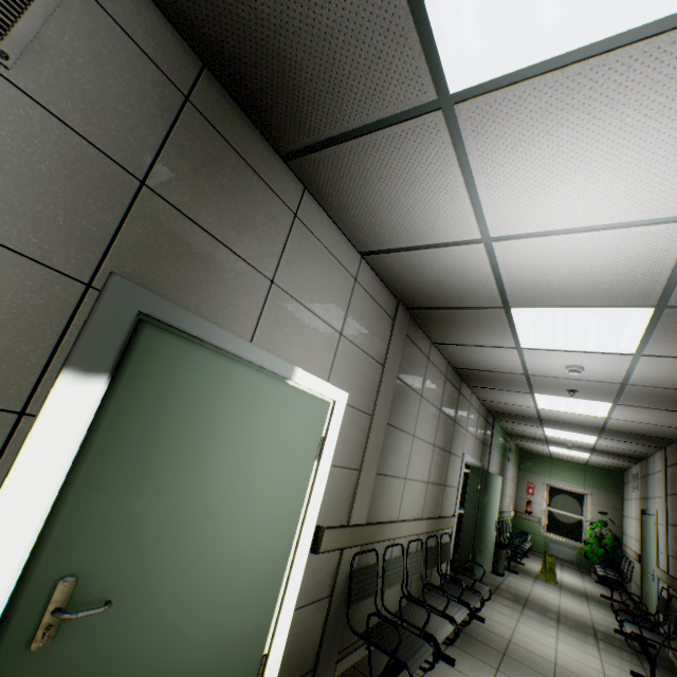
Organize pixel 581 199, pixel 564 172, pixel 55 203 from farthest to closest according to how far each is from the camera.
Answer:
pixel 581 199, pixel 564 172, pixel 55 203

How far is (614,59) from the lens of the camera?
1192mm

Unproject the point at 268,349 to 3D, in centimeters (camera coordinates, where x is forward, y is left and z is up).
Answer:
(204, 42, -7)

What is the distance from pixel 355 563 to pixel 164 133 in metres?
3.36

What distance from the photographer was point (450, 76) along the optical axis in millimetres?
1378

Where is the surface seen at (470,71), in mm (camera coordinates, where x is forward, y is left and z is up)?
(1342, -522, 1059)

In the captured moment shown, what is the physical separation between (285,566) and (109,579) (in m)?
1.17

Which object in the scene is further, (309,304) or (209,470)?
(309,304)

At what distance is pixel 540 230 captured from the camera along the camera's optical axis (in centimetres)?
204

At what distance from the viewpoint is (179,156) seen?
1540 mm

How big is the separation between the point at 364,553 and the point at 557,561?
38.6 feet

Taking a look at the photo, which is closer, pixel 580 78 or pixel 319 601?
pixel 580 78

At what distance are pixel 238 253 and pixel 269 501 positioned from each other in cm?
150

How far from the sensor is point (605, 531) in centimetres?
1077

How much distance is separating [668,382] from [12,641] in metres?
5.26

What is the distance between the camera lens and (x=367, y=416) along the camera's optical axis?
308 centimetres

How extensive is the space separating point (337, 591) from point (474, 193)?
3101 millimetres

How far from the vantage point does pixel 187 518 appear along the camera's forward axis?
1645mm

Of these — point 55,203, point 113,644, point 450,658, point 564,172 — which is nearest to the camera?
point 55,203

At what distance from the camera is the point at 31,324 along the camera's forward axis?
115cm

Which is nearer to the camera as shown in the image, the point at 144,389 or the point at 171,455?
the point at 144,389

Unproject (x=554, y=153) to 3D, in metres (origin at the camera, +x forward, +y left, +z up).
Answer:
(1.57, -1.00, 0.86)

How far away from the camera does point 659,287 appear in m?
2.24
